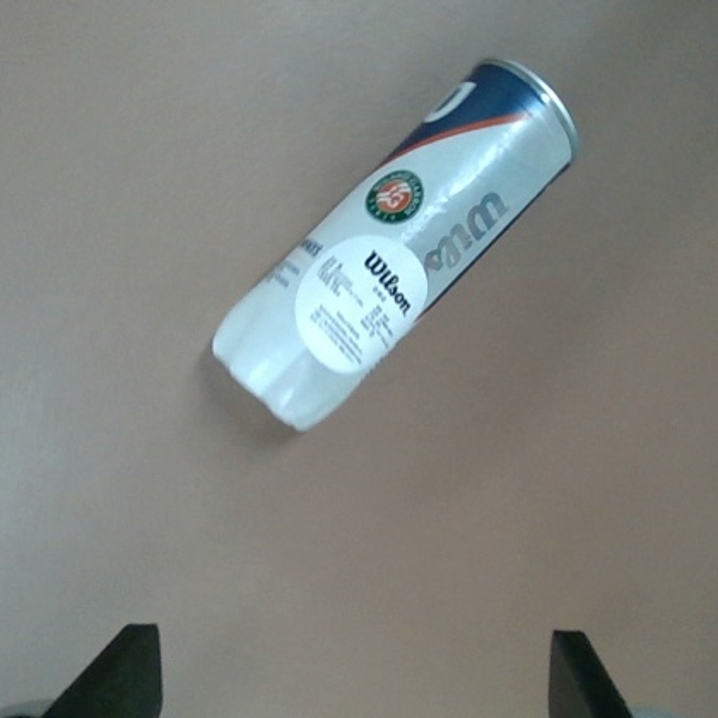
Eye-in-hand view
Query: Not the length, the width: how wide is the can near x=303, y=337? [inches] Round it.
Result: 3 in
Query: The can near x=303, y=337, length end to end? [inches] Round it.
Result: 8 in
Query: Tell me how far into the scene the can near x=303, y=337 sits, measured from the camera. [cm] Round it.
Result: 32 cm
